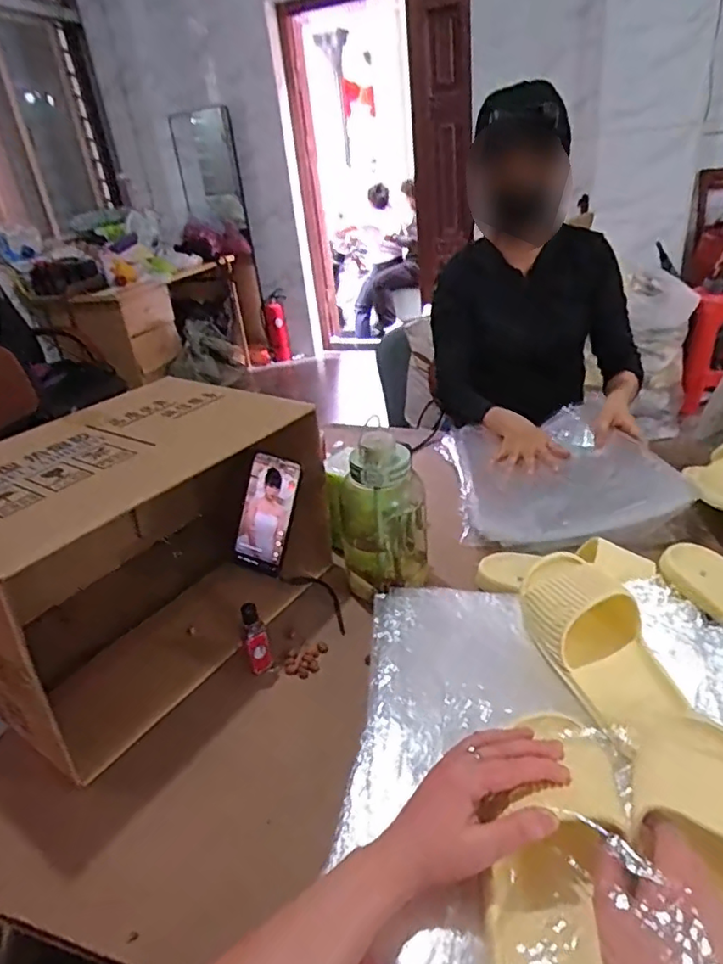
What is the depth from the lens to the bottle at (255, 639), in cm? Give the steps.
Opposite edges: (246, 602), (264, 674)
Real size across the line of sight ≈ 8.2 cm
Size in pixels = √((264 - 246)² + (674 - 602)²) = 74 px
Focal length ≈ 580 px
Distance from the camera = focal length · real size / size in pixels = 580 · 8.2 / 74 = 64.3 cm
